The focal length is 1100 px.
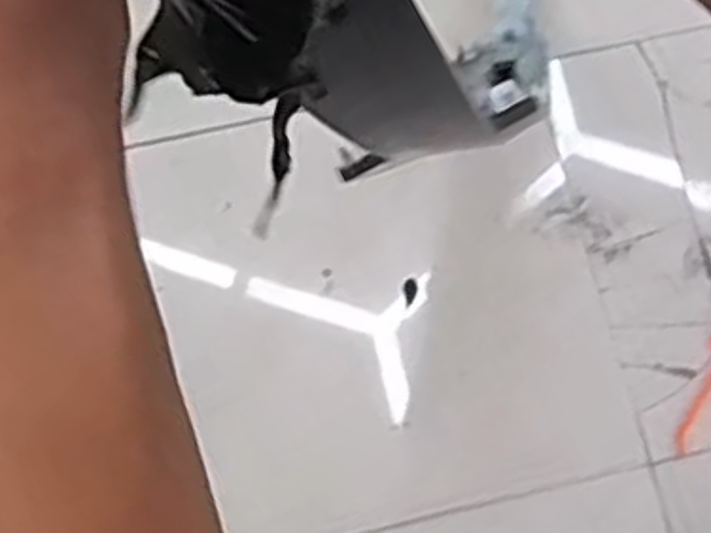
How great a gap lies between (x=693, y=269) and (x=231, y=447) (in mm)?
674

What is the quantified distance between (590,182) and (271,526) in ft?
2.108

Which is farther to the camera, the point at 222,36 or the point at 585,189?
the point at 585,189

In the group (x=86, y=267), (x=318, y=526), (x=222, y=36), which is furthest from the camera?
(x=318, y=526)

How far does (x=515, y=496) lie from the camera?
4.777 ft

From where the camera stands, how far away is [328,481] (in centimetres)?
144.2

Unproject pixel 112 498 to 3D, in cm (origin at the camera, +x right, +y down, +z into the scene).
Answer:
(-5.0, 4.8, 23.3)

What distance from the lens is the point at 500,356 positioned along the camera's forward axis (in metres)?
1.513

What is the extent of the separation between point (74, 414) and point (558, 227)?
1.364 meters

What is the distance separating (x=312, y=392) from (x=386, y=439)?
0.117 m

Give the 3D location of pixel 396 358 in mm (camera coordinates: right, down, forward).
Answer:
(56, 127, 1528)

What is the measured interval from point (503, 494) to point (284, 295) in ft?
1.306

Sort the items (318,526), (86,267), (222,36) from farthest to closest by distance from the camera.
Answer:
(318,526) → (222,36) → (86,267)

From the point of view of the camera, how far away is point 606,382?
4.884 feet

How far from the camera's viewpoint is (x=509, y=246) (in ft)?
5.059

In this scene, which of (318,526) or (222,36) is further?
(318,526)

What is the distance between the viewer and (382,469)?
1458mm

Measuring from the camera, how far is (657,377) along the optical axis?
148.4cm

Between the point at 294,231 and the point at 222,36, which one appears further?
the point at 294,231

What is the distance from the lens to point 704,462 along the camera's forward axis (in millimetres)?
1455

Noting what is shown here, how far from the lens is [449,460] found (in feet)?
4.813

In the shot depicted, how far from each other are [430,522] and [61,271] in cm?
128.0

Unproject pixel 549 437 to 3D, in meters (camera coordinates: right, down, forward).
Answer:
(0.261, 0.231, 1.477)
